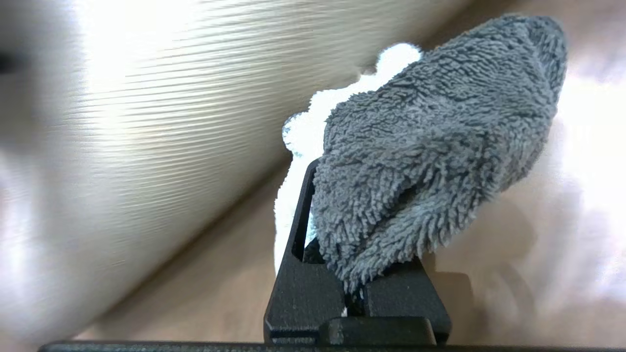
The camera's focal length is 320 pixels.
which of the surface at column 591, row 121 and the surface at column 165, row 310 does the camera see from farther away The surface at column 165, row 310.
Report the depth value at the surface at column 533, row 326. About 156 millimeters.
Please give distance of the surface at column 533, row 326 from the surface at column 165, row 310. 281 millimeters
distance camera the surface at column 596, row 204 Roughly 146 millimeters.
How far into the scene is the surface at column 543, row 253, counting from the camera? The depth is 156 millimeters.
How far back from the lens is the surface at column 517, row 293? Maybe 160 millimeters.
